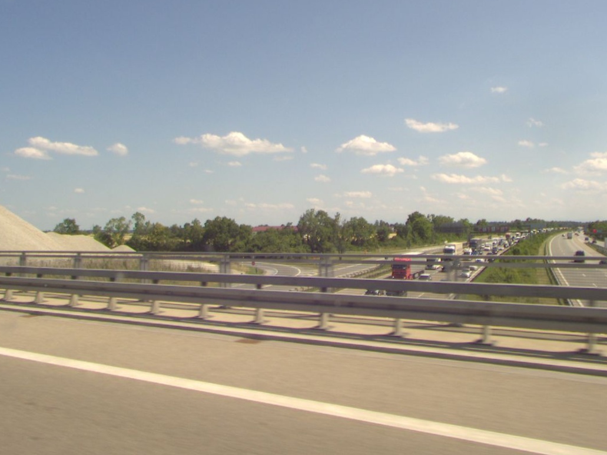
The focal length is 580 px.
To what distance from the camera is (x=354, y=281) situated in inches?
360

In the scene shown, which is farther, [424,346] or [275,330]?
[275,330]

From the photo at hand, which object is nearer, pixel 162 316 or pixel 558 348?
pixel 558 348

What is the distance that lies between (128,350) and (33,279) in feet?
21.3

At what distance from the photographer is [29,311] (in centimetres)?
1270

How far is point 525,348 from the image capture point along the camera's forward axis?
7752 mm

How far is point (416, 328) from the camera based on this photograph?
30.8 feet

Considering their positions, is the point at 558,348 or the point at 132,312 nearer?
the point at 558,348

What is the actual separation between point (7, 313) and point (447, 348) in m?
9.73

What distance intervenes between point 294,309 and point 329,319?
1.12 meters

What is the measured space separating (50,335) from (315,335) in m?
4.41

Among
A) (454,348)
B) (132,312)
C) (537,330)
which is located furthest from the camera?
(132,312)

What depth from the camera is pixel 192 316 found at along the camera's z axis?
1105cm

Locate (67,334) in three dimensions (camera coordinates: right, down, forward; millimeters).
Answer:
(-3977, 1743, 9668)

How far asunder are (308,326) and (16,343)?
4.59 m

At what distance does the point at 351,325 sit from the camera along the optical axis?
32.1ft

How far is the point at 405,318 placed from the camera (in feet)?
27.6

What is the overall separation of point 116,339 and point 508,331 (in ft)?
20.3

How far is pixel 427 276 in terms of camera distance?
9.53 metres

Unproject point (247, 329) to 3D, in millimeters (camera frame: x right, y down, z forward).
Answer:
(-944, 1653, 9702)

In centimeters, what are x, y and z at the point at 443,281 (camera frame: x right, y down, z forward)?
(229, 85, 949)

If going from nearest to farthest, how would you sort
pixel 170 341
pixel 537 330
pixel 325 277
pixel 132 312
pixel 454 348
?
1. pixel 537 330
2. pixel 454 348
3. pixel 170 341
4. pixel 325 277
5. pixel 132 312

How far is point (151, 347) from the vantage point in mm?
8429
